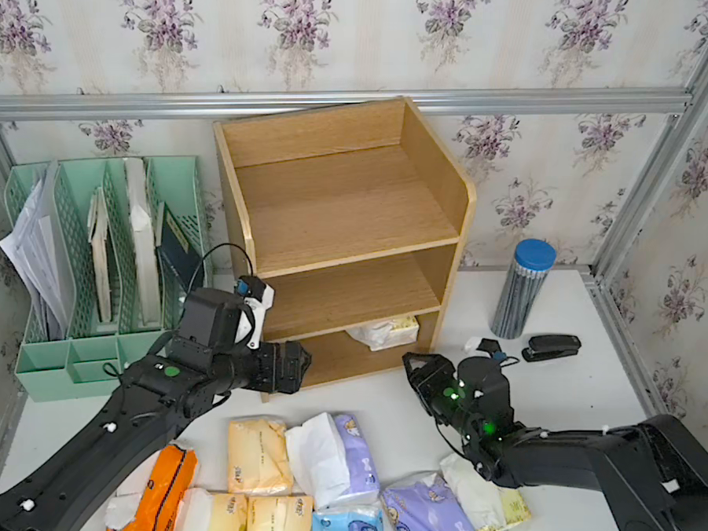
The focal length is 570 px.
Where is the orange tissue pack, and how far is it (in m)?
(172, 481), 0.856 m
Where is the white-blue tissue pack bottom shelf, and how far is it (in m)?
(330, 452), 0.876 m
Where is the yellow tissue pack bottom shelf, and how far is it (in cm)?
(257, 453), 90.3 cm
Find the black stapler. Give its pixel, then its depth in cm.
(542, 346), 106.2 cm
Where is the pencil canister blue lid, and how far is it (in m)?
(533, 259), 0.974 m
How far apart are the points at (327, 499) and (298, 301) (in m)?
0.32
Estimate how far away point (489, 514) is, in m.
0.83
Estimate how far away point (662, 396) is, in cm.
109.2
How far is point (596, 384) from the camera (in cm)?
106.8
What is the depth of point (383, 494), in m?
0.88
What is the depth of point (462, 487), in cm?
86.9
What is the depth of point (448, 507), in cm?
84.9
